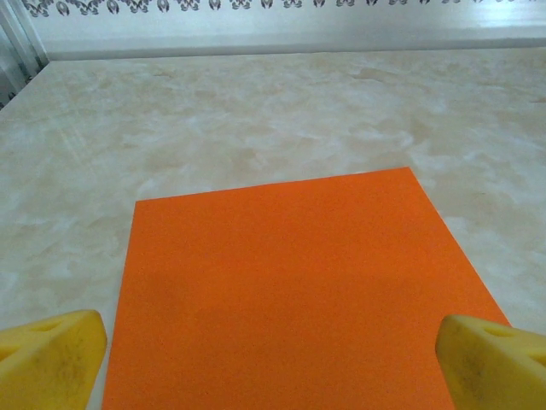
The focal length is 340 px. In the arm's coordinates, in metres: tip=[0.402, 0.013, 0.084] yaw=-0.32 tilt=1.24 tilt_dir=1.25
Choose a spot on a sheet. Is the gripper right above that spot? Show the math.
Sheet: at (291, 282)
Going straight down, the gripper lands at: (270, 403)
Error right in the image ≈ 0.011 m
Error up in the image ≈ 0.059 m
Image right, in the arm's axes = (cos(yaw), sin(yaw)) = (cos(-0.32), sin(-0.32)) = (0.949, -0.315)
Image up, in the arm's axes = (-sin(yaw), cos(yaw)) = (0.315, 0.949)
Move = error right × image right + error up × image up = 0.011 × (0.949, -0.315) + 0.059 × (0.315, 0.949) = (0.029, 0.053) m
Target = tip + move = (0.402, 0.013) + (0.029, 0.053) = (0.431, 0.066) m
Distance to move = √(0.029² + 0.053²) = 0.060 m
Lined up (within 0.02 m)? 0.060 ≥ 0.02, so no
